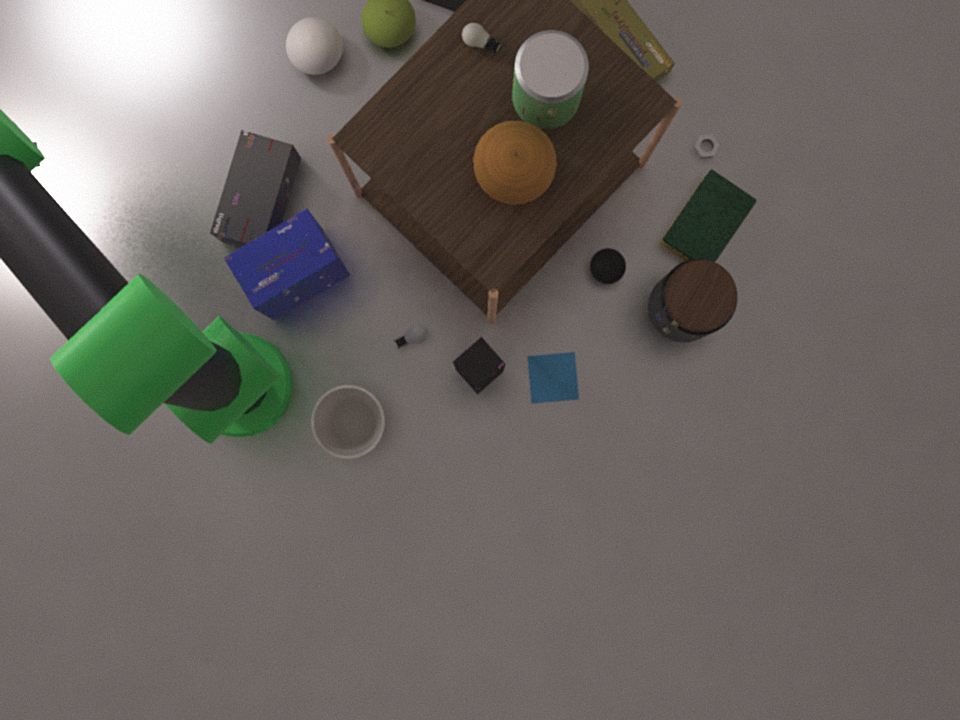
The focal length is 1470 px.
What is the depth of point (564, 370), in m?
1.741
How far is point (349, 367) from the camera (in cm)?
174.7
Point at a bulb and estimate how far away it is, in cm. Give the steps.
Position in the image: (480, 38)
Edges: (463, 29), (500, 48)
Size in the image = sqrt((500 - 463)^2 + (48 - 29)^2) = 42 px
Physical size: about 4.0 cm
Depth = focal length * physical size / size in the image = 1470 * 4.0 / 42 = 140.0 cm
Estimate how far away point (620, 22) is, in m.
1.728
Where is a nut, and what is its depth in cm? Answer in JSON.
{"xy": [711, 142], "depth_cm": 175.4}
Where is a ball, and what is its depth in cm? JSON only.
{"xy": [608, 266], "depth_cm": 171.0}
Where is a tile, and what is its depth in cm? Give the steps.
Position in the image: (553, 377)
Edges: (551, 354), (555, 401)
Size in the image = sqrt((555 - 551)^2 + (401 - 354)^2) = 47 px
Physical size: about 5.6 cm
Depth = focal length * physical size / size in the image = 1470 * 5.6 / 47 = 175.1 cm
